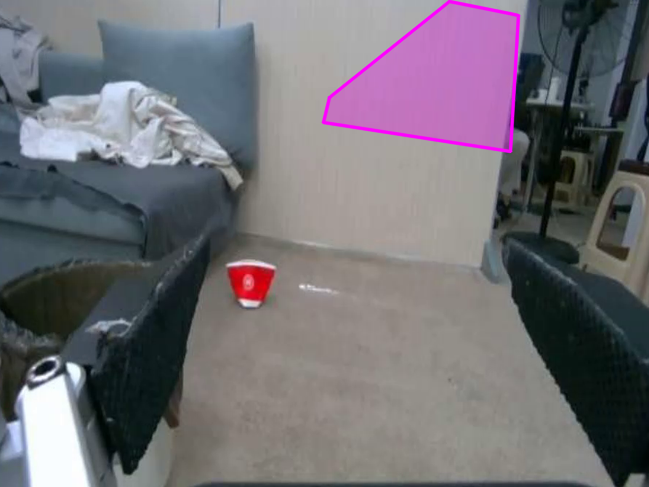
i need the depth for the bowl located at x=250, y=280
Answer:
1082 millimeters
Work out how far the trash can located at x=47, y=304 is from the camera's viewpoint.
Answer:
525 millimeters
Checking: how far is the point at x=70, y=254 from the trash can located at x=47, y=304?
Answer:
519 millimeters
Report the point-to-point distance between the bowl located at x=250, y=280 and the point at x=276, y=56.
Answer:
805 millimeters
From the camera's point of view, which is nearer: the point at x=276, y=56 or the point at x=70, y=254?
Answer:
the point at x=70, y=254
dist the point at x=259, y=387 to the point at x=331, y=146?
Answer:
975 millimeters
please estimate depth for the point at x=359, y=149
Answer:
1553 millimeters
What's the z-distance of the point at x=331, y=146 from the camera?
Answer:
1562 millimeters
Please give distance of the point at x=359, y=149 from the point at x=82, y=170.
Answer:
1021 millimeters
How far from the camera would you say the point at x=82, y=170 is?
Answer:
977 millimeters
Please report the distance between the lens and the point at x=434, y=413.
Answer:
779 millimeters
